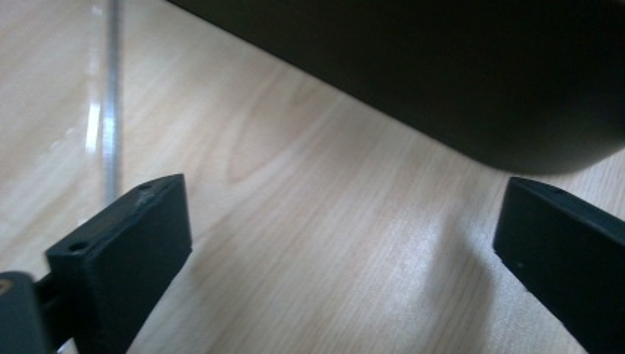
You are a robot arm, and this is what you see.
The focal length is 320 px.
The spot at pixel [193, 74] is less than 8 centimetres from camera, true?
No

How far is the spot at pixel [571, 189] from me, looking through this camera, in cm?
11.0 centimetres from the camera.

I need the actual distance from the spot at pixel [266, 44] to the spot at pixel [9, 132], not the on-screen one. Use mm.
Approximately 101 millimetres.

